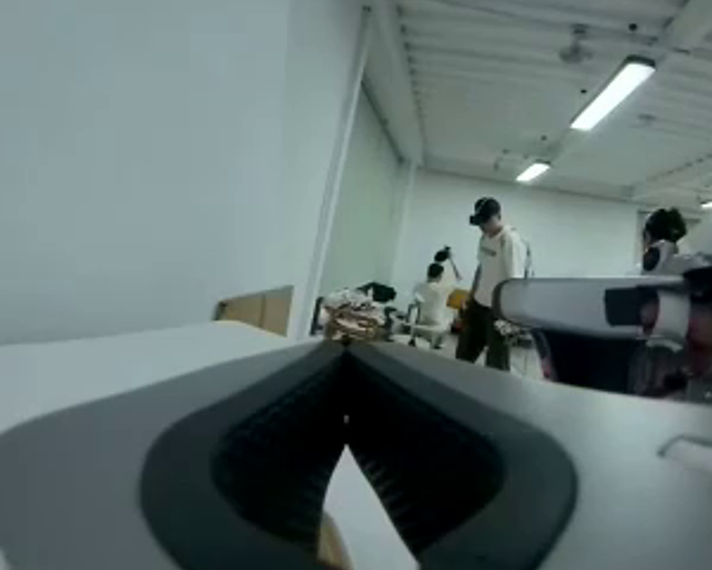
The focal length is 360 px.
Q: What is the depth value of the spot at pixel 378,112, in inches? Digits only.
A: 138.6
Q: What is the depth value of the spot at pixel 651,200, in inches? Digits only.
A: 174.0
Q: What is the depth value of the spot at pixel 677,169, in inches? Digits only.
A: 152.9
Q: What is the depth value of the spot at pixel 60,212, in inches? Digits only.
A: 21.6
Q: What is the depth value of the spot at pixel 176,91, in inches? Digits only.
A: 28.1
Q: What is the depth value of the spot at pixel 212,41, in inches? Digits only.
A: 29.7
